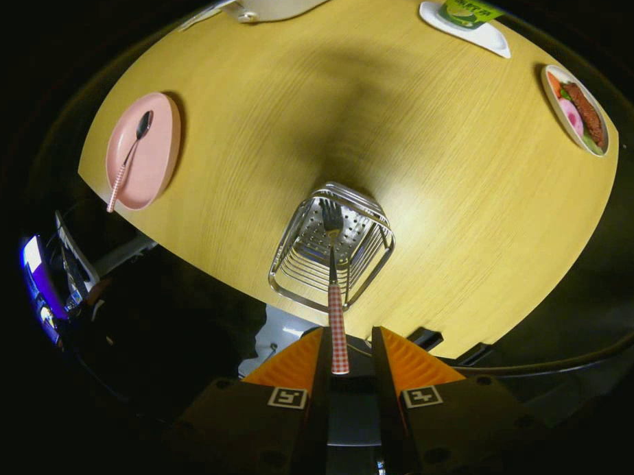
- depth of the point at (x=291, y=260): 11 in
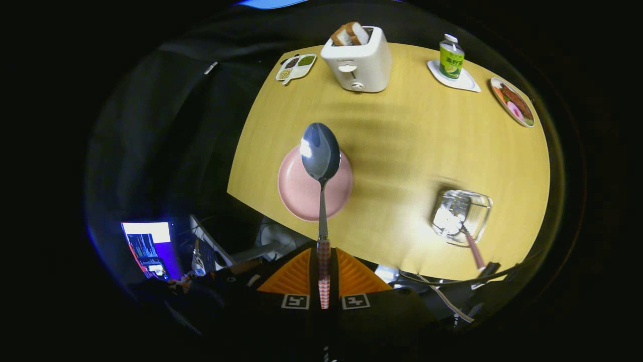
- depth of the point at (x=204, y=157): 30 in
